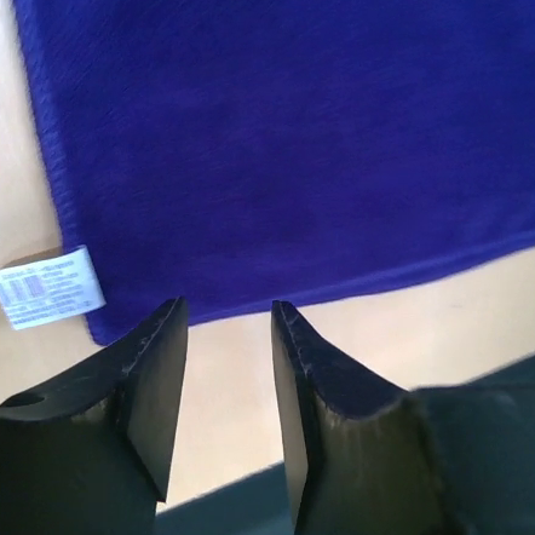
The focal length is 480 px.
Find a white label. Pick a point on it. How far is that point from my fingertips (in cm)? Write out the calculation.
Where the fingertips would meet: at (228, 309), depth ~ 14.9 cm
White label: at (46, 288), depth ~ 16.1 cm
Forward = object depth - fingertip depth = 16.1 - 14.9 = 1.2 cm
Right of the fingertips ~ -6.2 cm
Down from the fingertips ~ -0.6 cm
Straight-line distance = sqrt(forward**2 + right**2 + down**2) = sqrt(1.2**2 + (-6.2)**2 + (-0.6)**2) = 6.3 cm
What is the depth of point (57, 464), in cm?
5.4
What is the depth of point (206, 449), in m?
0.225
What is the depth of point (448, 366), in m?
0.262
